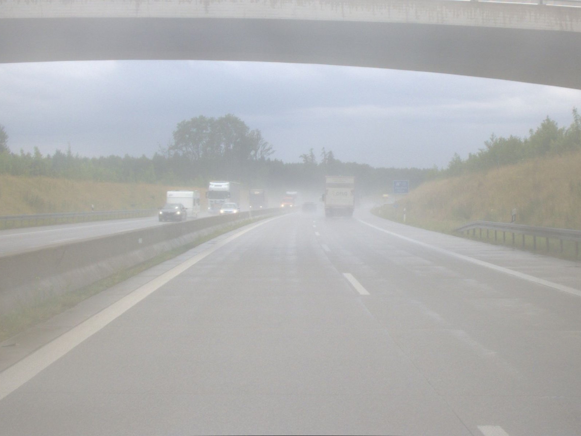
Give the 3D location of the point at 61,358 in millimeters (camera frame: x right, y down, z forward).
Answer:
(-2189, 1330, 11902)

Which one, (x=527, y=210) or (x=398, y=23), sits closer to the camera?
(x=398, y=23)

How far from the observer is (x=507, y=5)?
36.2 m

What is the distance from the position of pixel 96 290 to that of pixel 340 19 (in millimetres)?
17933

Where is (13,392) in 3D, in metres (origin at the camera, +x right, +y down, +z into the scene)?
(-2.19, 1.37, 9.86)

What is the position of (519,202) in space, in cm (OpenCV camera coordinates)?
(824, -56, 4479)

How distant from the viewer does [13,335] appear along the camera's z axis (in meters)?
13.7

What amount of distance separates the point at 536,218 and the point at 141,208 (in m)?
19.0

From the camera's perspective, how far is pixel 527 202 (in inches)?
1754

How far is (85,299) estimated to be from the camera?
1795 centimetres

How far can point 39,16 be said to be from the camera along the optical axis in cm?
3622

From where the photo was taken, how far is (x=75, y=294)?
59.2 ft

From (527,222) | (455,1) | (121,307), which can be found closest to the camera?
(121,307)

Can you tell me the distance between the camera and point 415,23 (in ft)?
119

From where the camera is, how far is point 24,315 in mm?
14432

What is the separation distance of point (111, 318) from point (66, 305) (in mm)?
967

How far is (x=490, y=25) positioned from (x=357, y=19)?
12.7 feet

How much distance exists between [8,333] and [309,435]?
250 inches

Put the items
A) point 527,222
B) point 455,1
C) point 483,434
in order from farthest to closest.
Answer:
point 527,222 > point 455,1 > point 483,434

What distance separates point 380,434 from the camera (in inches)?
327

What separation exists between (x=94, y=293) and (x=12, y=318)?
520cm

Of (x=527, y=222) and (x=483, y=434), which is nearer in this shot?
(x=483, y=434)

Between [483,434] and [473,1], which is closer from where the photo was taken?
[483,434]
